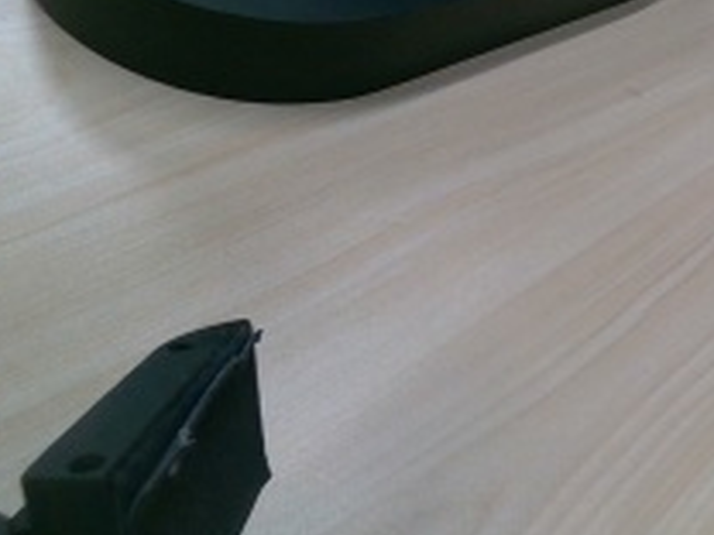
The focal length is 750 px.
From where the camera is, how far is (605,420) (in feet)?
0.607

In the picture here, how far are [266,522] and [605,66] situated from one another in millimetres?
219

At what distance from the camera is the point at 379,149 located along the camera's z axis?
0.235 m

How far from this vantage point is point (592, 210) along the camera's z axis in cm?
23.4

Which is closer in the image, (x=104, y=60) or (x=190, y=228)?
(x=190, y=228)

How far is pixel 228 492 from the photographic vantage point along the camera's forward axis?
3.44 inches

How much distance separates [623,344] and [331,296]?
0.082 metres

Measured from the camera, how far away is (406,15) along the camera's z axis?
0.767ft

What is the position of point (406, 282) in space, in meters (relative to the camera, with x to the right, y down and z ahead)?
(0.014, 0.004, 0.204)

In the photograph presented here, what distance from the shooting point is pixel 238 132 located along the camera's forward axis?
0.753 ft

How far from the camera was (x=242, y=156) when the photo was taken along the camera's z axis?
0.224 m

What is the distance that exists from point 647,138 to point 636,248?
58 millimetres

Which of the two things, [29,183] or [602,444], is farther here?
[29,183]

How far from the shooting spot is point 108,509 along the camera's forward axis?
0.066 meters

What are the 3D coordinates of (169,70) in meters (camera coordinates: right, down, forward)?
(-0.054, -0.057, 0.232)

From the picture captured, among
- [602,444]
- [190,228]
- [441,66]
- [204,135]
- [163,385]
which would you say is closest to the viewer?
[163,385]

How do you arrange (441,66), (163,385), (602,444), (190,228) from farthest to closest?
(441,66), (190,228), (602,444), (163,385)

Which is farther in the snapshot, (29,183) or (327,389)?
(29,183)

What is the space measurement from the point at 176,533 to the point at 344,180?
159 millimetres

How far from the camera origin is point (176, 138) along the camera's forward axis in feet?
0.735

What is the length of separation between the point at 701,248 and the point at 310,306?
130mm

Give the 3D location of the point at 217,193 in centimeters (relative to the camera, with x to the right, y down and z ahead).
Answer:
(-3.7, -2.0, 21.3)

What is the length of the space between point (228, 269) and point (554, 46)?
0.167m
